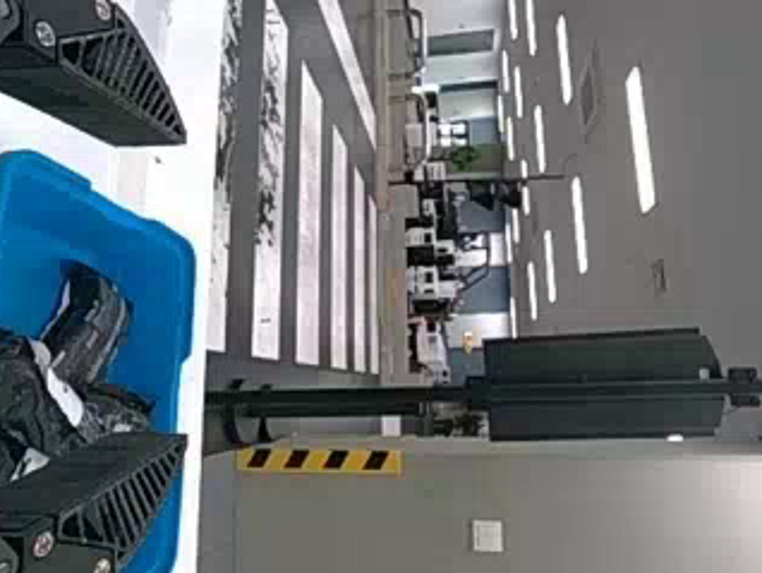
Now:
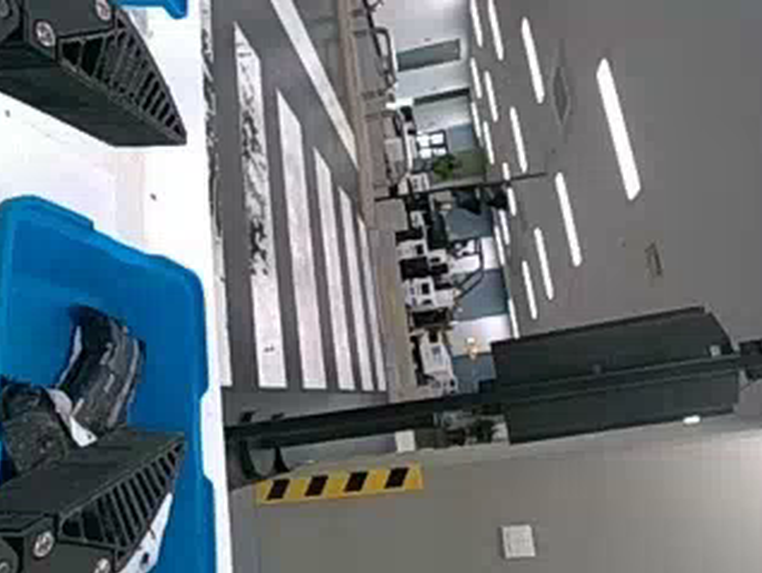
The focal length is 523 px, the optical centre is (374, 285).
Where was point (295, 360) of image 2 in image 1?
[290, 335]
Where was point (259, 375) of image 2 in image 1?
[253, 344]
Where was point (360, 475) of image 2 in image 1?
[341, 454]
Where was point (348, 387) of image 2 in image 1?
[340, 366]
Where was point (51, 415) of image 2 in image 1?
[30, 365]
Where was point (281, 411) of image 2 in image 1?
[271, 382]
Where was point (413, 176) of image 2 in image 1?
[430, 163]
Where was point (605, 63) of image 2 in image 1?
[635, 73]
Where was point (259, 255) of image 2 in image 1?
[266, 226]
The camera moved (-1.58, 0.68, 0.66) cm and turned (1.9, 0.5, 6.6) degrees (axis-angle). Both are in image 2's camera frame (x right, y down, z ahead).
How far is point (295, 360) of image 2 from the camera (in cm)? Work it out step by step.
Match in image 1: (290, 335)
Lens distortion: small
With the camera's turn undone = (290, 335) rotated by (-1.9, -0.5, -6.6) degrees = (292, 362)
Disparity in x = 292 − 295 = -3 px, too small to triangulate
Estimated depth ≈ 336.1 cm
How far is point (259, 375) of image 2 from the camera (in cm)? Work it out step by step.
Match in image 1: (253, 344)
Lens distortion: small
With the camera's turn undone = (253, 344) rotated by (-1.9, -0.5, -6.6) degrees = (256, 376)
Disparity in x = 256 − 259 = -3 px, too small to triangulate
Estimated depth ≈ 274.0 cm
